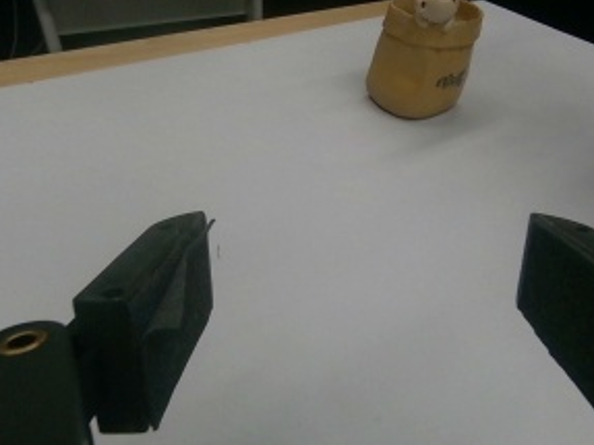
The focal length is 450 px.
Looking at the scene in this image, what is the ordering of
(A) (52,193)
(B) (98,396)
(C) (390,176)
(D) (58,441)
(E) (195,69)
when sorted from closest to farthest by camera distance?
1. (D) (58,441)
2. (B) (98,396)
3. (A) (52,193)
4. (C) (390,176)
5. (E) (195,69)

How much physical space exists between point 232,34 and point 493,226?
0.395 metres

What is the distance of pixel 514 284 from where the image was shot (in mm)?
241

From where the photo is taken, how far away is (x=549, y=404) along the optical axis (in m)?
0.190

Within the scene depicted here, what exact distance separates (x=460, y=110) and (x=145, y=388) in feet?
1.240

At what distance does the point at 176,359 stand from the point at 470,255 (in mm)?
215

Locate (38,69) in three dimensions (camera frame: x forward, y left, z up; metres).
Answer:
(0.430, 0.240, 0.143)

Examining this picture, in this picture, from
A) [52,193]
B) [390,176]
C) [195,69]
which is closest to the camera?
[52,193]

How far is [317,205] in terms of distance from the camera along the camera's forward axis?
0.918ft

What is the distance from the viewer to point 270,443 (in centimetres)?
17.4

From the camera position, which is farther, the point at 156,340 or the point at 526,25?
the point at 526,25

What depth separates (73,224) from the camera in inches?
10.08

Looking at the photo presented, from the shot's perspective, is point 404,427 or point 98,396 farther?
point 404,427

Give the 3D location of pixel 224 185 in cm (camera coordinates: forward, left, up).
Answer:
(29.0, 4.6, 2.4)

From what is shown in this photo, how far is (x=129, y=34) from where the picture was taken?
169.5cm

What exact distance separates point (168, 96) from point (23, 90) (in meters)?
0.110

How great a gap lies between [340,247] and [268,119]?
146mm

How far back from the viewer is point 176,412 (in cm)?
18.1

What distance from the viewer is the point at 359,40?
49.0 cm

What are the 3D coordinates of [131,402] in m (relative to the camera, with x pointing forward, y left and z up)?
(0.070, 0.025, -0.027)

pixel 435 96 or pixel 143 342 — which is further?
pixel 435 96

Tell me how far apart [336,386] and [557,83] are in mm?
416

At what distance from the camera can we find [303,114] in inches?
14.23
